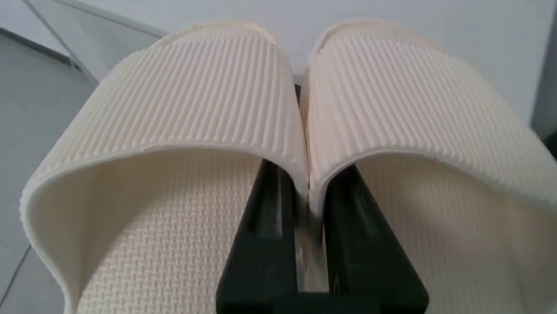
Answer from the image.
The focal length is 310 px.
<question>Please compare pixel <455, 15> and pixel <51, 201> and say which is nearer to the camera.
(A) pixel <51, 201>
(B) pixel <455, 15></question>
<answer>(A)</answer>
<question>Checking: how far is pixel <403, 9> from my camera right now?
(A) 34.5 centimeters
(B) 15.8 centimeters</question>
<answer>(A)</answer>
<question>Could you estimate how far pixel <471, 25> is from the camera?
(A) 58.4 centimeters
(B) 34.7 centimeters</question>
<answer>(B)</answer>
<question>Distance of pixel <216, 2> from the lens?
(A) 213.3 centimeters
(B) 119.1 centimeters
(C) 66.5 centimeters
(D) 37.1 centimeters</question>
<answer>(D)</answer>
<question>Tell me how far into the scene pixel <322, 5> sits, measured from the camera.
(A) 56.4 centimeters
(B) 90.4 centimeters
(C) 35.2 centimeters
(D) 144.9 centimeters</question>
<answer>(C)</answer>
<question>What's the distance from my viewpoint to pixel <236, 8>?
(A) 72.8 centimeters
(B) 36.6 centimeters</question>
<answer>(B)</answer>
